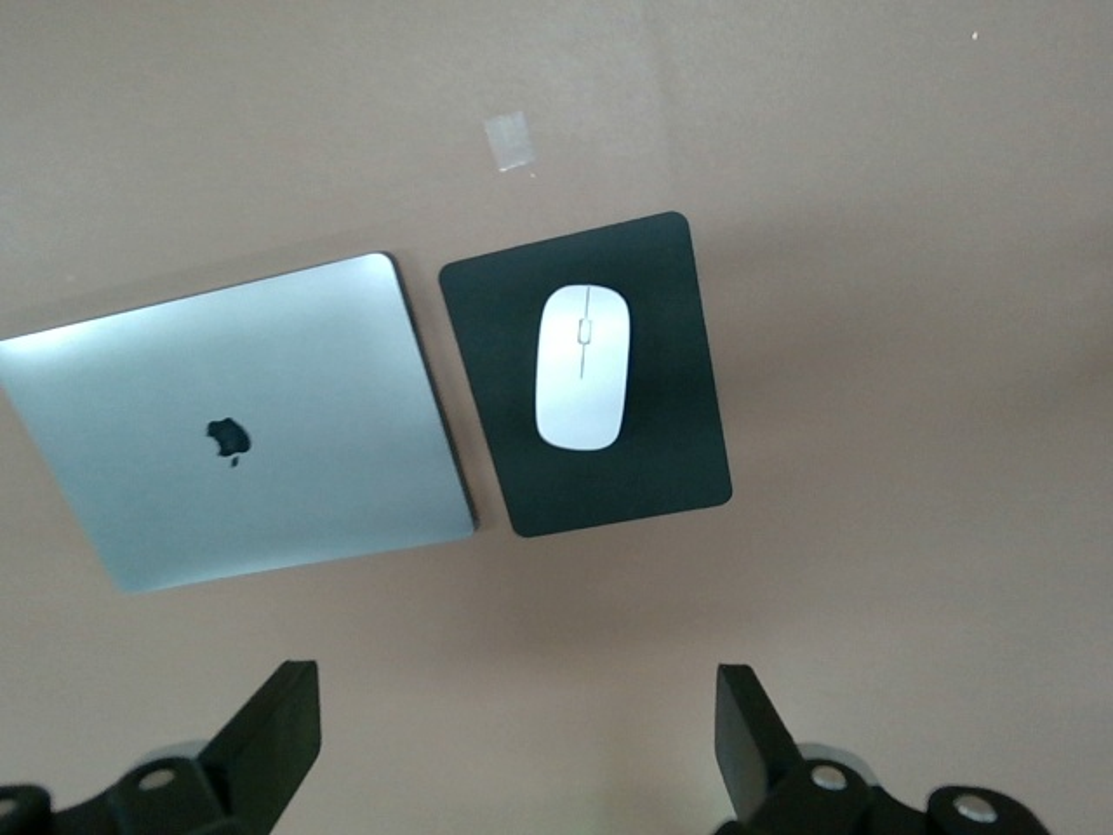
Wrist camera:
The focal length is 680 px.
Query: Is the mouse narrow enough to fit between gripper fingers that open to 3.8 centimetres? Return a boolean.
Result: False
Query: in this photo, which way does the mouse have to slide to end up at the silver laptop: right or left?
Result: Left
